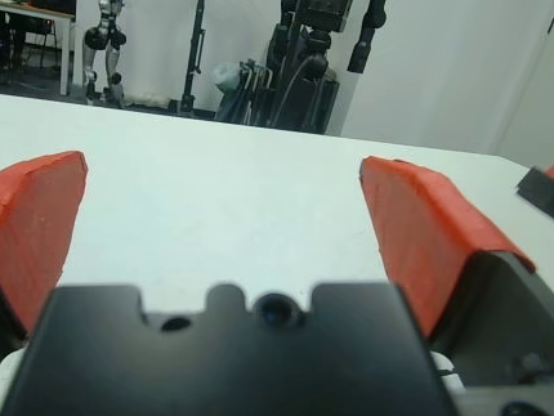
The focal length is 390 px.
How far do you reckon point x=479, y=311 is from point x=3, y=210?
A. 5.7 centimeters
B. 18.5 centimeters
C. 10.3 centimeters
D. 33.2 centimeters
C
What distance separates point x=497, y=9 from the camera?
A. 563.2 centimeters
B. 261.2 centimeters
B
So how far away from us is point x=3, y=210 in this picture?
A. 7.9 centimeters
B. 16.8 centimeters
A
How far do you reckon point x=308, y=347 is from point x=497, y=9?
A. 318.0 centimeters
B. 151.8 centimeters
A
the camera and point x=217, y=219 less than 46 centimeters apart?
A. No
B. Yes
B
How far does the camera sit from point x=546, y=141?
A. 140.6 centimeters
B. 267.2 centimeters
B
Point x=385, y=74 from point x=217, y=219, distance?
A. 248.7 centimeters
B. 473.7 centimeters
A
